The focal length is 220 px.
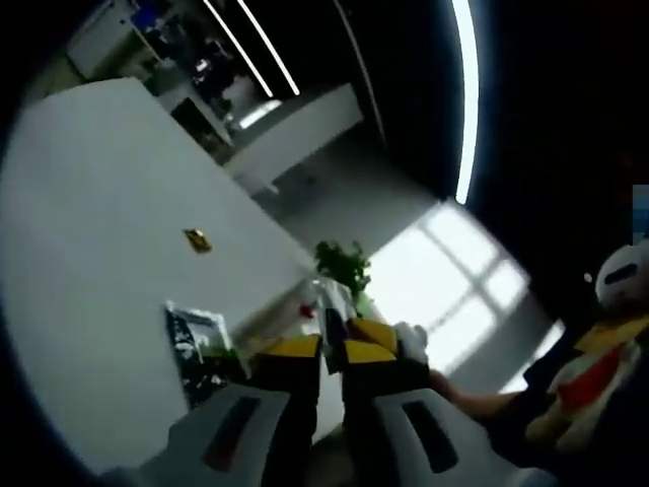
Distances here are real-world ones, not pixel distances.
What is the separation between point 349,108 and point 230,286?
327.7 centimetres

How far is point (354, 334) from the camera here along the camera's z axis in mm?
142

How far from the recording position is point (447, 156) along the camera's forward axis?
259.0 cm

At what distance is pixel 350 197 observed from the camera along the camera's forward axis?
325.2 centimetres

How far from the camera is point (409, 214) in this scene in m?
2.839

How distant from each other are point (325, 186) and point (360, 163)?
73.4 cm

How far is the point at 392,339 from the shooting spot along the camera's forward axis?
0.156 meters

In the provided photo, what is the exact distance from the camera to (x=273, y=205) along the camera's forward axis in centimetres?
363.2

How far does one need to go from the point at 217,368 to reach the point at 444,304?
253.3cm

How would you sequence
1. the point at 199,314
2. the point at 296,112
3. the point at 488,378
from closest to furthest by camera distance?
the point at 199,314 < the point at 488,378 < the point at 296,112

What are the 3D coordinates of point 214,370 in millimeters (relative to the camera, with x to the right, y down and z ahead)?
(-155, 173, 223)

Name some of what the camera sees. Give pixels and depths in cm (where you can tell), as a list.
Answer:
- green plant (343, 265): 111.3 cm
- white table (101, 264)
- dark sachet (193, 345): 22.3 cm
- stuffed toy (598, 355)

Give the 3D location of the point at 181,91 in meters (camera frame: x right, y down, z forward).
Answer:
(-1.400, -1.421, 1.282)

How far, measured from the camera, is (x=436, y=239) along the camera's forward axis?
2.554 metres

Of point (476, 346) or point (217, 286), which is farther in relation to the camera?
point (476, 346)

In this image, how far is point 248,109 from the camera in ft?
12.766

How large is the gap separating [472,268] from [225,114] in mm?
4456

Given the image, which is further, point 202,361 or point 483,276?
point 483,276
